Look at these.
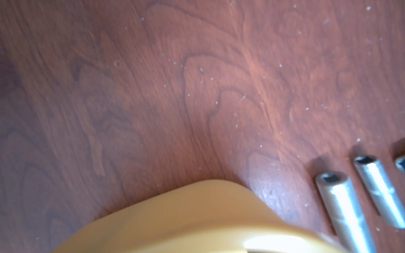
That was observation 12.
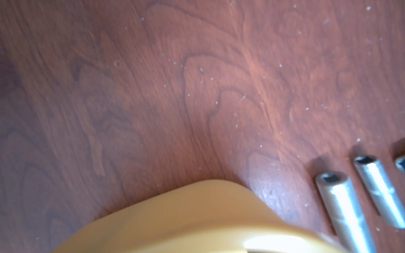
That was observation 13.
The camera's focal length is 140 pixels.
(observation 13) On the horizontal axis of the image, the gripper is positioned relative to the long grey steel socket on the left.
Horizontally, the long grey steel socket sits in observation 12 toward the right.
